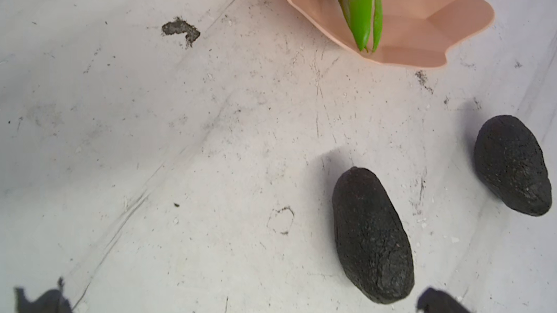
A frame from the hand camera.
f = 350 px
- Lateral alignment with the blackish bumpy oval fruit located at <371, 240>: which direction should the gripper move?
= right
- In the image, to move the blackish bumpy oval fruit located at <371, 240> to the peach-pink scalloped bowl located at <434, 13>, is the direction down or up?
= up
- which way sideways does the peach-pink scalloped bowl located at <434, 13> need to go in the picture to line up with the gripper?
= left
- Will moving the gripper forward by 20 centimeters undershoot the blackish bumpy oval fruit located at <371, 240> at the fingertips? Return a boolean.
= False
- Along the gripper's pointing axis, does a displacement of 10 centimeters bring the fingertips beyond the plane level with the peach-pink scalloped bowl located at <434, 13>? Return a boolean.
= False
